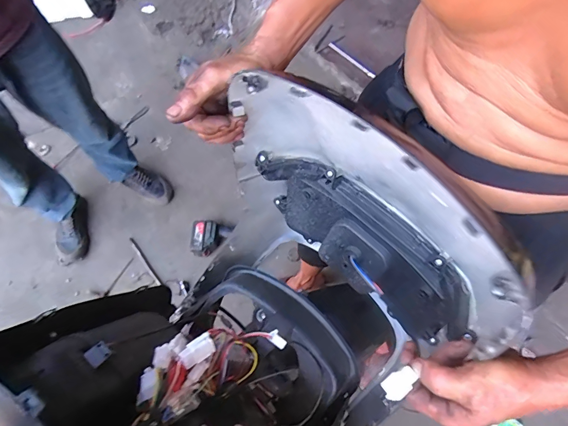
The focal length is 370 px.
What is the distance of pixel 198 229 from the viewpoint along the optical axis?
4.020 feet

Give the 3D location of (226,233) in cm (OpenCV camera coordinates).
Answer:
(-19.1, 6.9, 122.5)

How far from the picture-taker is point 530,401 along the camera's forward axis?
0.298 metres

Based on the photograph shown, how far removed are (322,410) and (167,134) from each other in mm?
1187

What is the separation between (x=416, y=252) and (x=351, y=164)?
0.153m

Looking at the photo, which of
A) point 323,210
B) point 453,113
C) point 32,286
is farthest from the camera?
point 32,286

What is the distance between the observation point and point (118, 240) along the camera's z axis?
1.310 m

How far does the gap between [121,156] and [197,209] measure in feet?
0.991

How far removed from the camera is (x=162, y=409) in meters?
0.359

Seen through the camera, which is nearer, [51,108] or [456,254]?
[456,254]

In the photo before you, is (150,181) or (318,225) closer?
(318,225)

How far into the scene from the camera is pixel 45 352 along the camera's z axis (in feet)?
1.210

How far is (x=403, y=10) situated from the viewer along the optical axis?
60.50 inches

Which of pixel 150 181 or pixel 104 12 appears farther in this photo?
pixel 150 181

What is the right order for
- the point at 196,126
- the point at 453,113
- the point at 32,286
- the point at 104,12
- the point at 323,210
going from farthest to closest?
the point at 32,286, the point at 104,12, the point at 323,210, the point at 196,126, the point at 453,113

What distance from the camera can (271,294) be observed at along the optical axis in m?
0.643

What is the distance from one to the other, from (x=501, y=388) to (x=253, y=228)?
47.6 centimetres

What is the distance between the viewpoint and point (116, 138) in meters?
1.056

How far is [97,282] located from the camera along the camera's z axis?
4.041 ft

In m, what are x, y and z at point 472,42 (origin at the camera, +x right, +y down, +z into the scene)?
(0.141, -0.127, 0.277)

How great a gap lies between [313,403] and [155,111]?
1297 mm

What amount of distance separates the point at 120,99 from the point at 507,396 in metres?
1.712

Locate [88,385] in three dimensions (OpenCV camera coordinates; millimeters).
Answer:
(-194, 171, 369)
